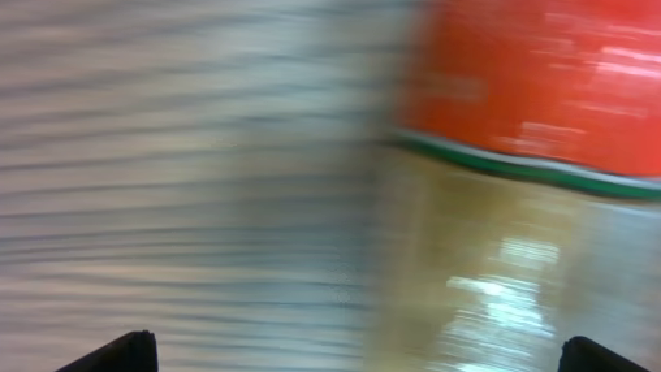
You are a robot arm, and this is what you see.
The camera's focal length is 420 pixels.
point (418, 63) depth (from camera): 13 cm
estimated depth of point (523, 89): 12 cm
point (151, 323) depth from viewpoint: 17 cm
